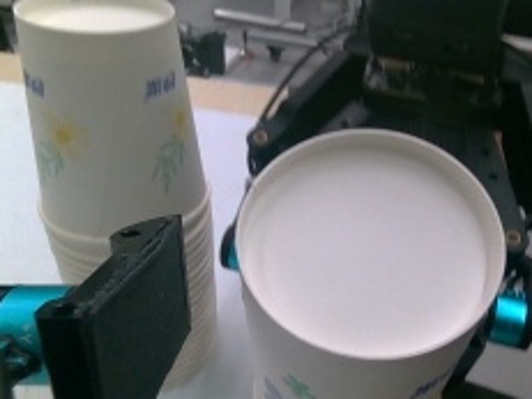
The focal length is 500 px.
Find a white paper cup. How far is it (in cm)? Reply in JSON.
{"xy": [118, 162], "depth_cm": 18.5}
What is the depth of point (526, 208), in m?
0.172
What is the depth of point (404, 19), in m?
0.149
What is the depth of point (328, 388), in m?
0.116
